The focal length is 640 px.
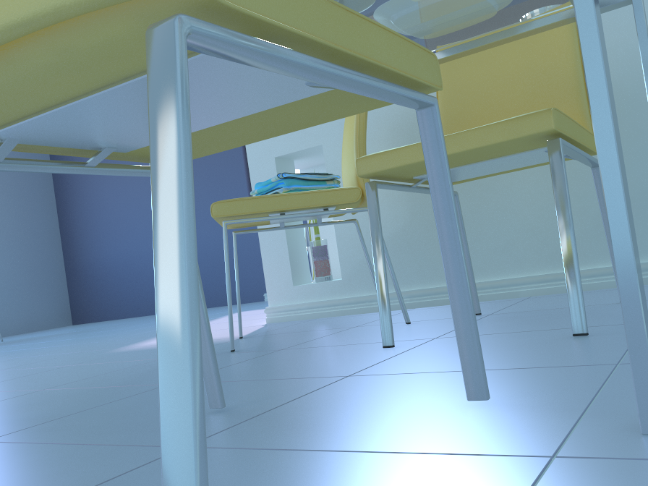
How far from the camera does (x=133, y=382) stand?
129cm

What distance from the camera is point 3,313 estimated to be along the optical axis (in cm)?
599

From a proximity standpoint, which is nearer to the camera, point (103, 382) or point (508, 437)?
point (508, 437)

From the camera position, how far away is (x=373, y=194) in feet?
4.15

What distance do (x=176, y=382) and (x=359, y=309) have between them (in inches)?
77.1

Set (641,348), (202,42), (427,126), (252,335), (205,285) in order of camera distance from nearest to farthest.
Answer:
1. (202,42)
2. (641,348)
3. (427,126)
4. (252,335)
5. (205,285)

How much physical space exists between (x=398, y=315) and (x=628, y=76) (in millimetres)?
941

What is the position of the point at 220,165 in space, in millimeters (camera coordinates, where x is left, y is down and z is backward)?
(870, -650, -5448)

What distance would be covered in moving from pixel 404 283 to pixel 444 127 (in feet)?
2.42

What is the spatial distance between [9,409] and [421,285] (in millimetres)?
1328

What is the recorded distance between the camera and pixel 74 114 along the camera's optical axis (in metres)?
0.55

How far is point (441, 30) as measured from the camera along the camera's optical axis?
3.93 feet

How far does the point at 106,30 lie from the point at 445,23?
2.89 feet

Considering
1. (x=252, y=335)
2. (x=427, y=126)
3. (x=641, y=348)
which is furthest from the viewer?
(x=252, y=335)

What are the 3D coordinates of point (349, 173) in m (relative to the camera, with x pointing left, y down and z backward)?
(-0.08, -0.21, -1.90)

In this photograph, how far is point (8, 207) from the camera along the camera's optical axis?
6196 mm

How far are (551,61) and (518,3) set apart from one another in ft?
1.16

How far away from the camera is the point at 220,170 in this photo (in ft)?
17.9

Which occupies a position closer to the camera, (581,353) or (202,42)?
(202,42)

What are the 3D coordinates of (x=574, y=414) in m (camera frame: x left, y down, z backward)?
(-0.23, 0.16, -0.59)

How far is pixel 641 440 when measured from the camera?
0.49 m

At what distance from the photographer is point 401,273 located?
7.13ft

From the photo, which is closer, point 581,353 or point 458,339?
point 458,339
